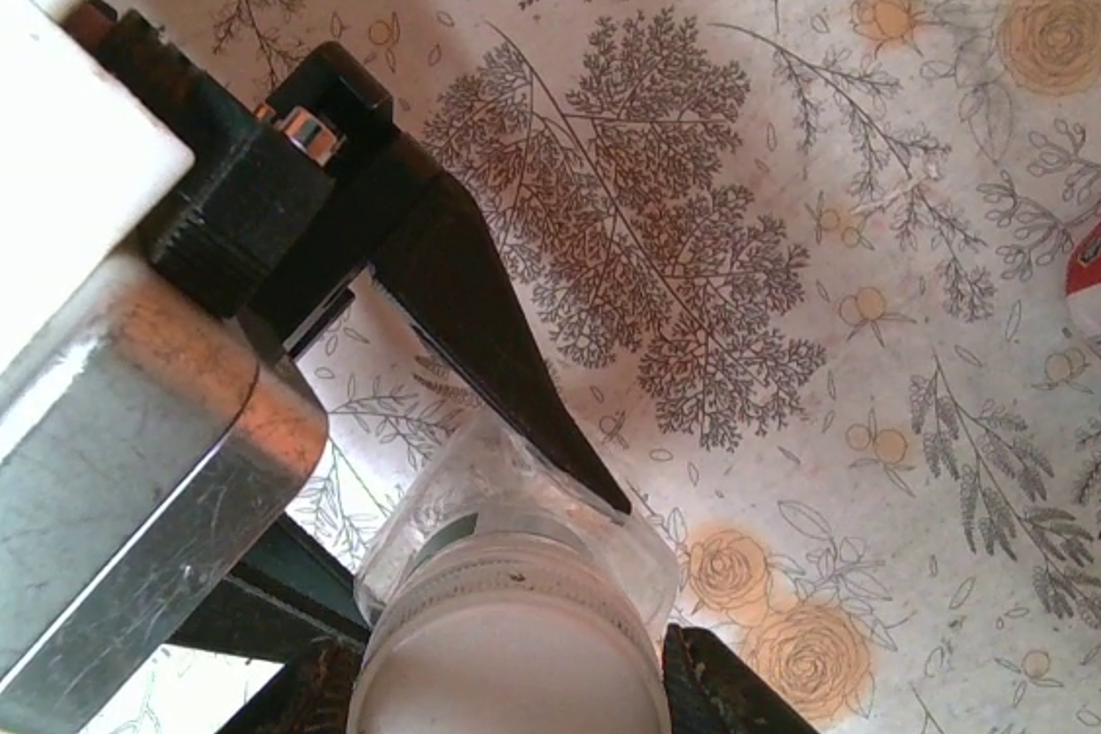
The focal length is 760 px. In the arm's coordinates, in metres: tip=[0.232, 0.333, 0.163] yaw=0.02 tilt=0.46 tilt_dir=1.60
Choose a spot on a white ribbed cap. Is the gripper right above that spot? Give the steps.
White ribbed cap: at (506, 733)
Going straight down, the gripper lands at: (504, 671)
Offset right in the picture: about 0.000 m
Offset up in the picture: about -0.004 m
Picture right, in the arm's axes = (cos(yaw), sin(yaw)) = (cos(0.02), sin(0.02)) = (1.000, 0.020)
Picture up, in the arm's axes = (-sin(yaw), cos(yaw)) = (-0.020, 1.000)
Move = offset right * picture right + offset up * picture up = 0.000 * (1.000, 0.020) + (-0.004) * (-0.020, 1.000) = (0.000, -0.004) m
Goal = tip + move = (0.232, 0.333) + (0.000, -0.004) = (0.232, 0.329) m
Distance to move = sqrt(0.000^2 + (-0.004)^2) = 0.004 m
Lined up (within 0.02 m)? 0.004 < 0.02, so yes
